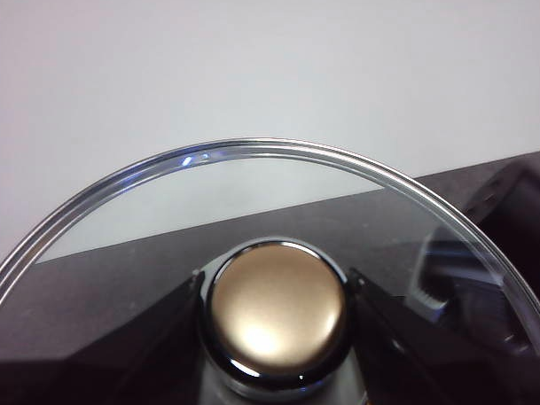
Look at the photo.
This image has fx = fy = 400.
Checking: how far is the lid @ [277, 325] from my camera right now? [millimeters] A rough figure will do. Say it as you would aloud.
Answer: One hundred one millimetres
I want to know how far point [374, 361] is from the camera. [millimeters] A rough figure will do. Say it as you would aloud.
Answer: Ninety-nine millimetres
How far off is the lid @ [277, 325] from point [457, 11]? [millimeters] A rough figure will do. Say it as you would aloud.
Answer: Eight hundred sixty millimetres
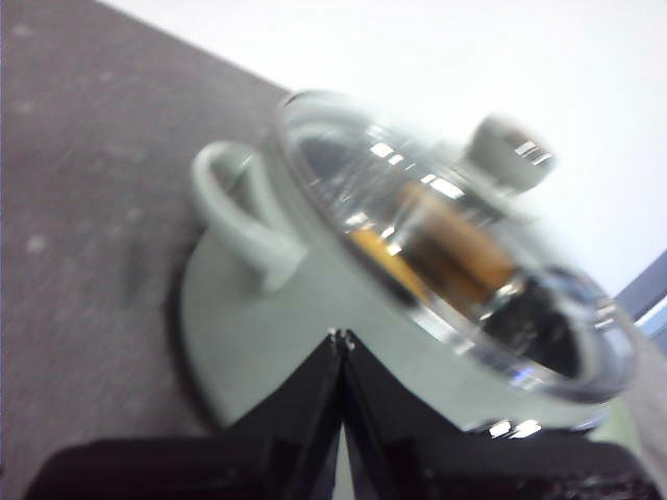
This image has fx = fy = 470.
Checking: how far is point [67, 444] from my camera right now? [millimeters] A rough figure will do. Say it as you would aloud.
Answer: Two hundred four millimetres
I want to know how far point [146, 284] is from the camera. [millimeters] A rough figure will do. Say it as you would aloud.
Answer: Two hundred ninety-six millimetres
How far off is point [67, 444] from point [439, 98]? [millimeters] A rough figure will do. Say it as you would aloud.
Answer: Eight hundred nineteen millimetres
